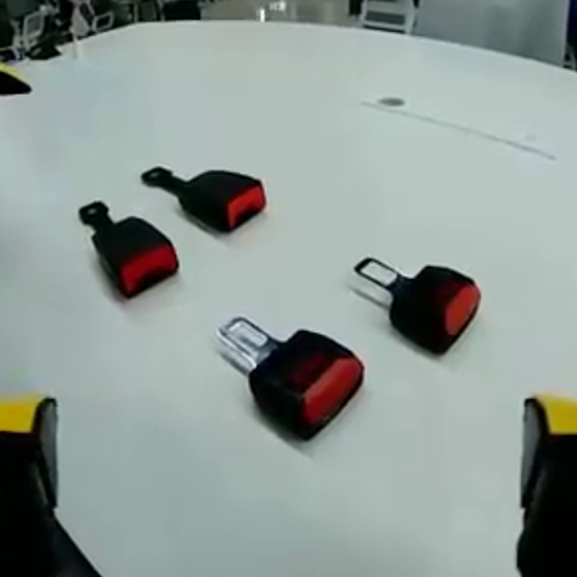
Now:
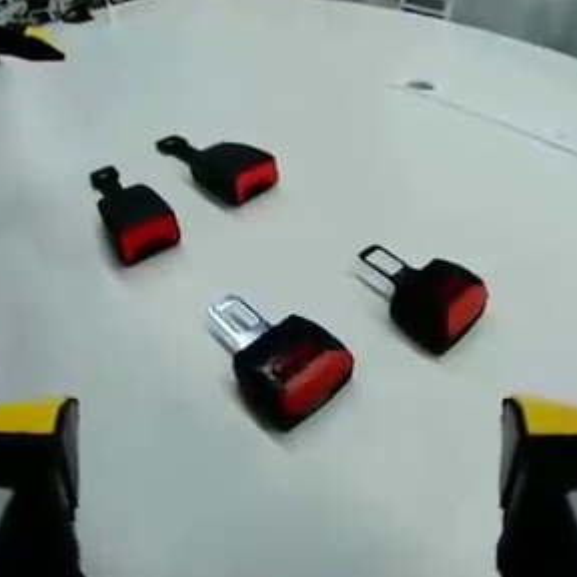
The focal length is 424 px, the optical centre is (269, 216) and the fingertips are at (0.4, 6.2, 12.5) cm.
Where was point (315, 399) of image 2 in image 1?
[332, 407]
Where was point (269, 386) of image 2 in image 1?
[286, 399]
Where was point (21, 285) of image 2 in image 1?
[22, 323]
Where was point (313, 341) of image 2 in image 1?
[324, 352]
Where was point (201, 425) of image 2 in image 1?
[220, 442]
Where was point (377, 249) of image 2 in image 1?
[371, 261]
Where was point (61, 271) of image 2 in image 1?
[62, 307]
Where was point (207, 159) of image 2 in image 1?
[195, 188]
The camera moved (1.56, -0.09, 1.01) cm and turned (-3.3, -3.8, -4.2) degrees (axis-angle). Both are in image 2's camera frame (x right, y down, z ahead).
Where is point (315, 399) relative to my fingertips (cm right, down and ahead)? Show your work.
Match in image 1: (332, 407)
Lens distortion: large, but it mostly cancels out here
Without the rotation = (332, 407) rotated by (3.3, 3.8, 4.2) degrees = (346, 385)
Parallax in x = 346 - 315 = 31 px
Pixels from centre = 346 - 269 = 77 px
Depth = (focal length * move right - pixels from centre * move ahead) / parallax = (424 * 1.56 - 77 * 1.01) / 31 = (661.44 - 77.77) / 31 = 583.67 / 31 = 18.8 cm
Right of the camera ~ 2.2 cm
Down from the camera ~ 8.8 cm
From the fingertips = (right, down, depth) - fingertips = (2.2, 8.8, 18.8) - (0.4, 6.2, 12.5) = (1.8, 2.6, 6.3) cm
Between the fingers? no
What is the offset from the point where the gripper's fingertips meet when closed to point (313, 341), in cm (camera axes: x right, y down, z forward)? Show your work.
Match in image 1: (324, 352)
Lens distortion: small
Without the rotation = (324, 352) rotated by (3.3, 3.8, 4.2) degrees = (342, 331)
Parallax in x = 342 - 313 = 29 px
Pixels from centre = 342 - 269 = 73 px
Depth = (focal length * move right - pixels from centre * move ahead) / parallax = (424 * 1.56 - 73 * 1.01) / 29 = (661.44 - 73.73) / 29 = 587.71 / 29 = 20.3 cm
Right of the camera ~ 2.2 cm
Down from the camera ~ 6.2 cm
From the fingertips = (right, down, depth) - fingertips = (2.2, 6.2, 20.3) - (0.4, 6.2, 12.5) = (1.8, 0.0, 7.8) cm
Between the fingers? no
